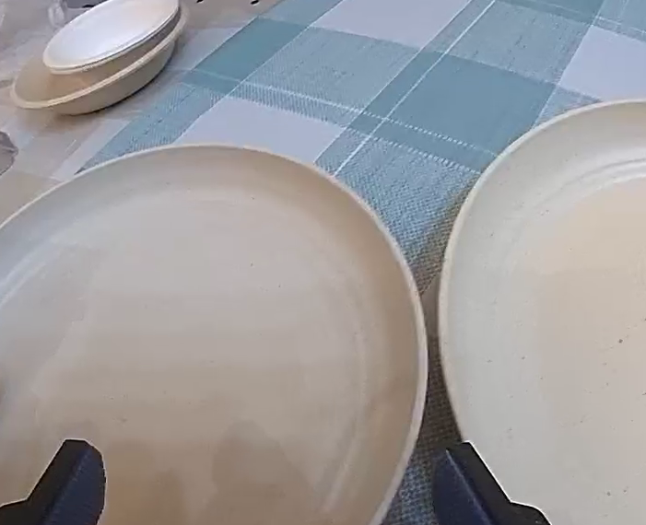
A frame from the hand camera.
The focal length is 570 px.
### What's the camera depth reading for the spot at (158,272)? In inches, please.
8.5 inches.

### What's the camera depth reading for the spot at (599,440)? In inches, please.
5.7 inches.

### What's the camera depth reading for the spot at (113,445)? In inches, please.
7.0 inches.

